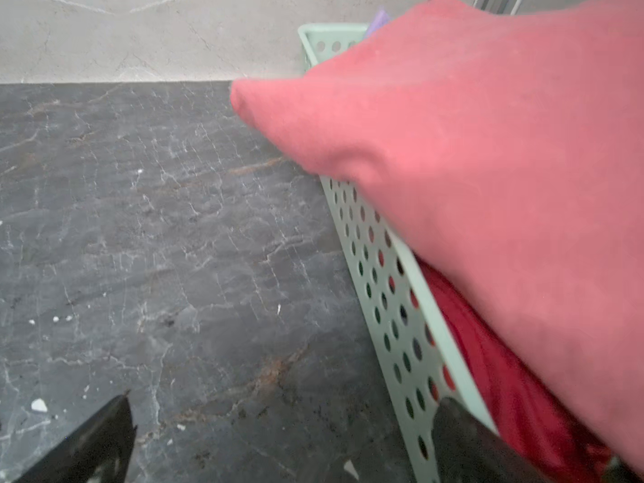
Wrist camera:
From the camera's point of view, is point (x=357, y=266) more than 0.4m away? Answer yes or no.
Answer: no
What is the distance between the camera and point (x=224, y=324) (m)?
Answer: 0.183m
Can you tell how far point (x=614, y=135) is from the camera (m)?
Answer: 0.121m
Next: point (x=622, y=15) or point (x=153, y=112), which is closer to the camera?
Answer: point (x=622, y=15)
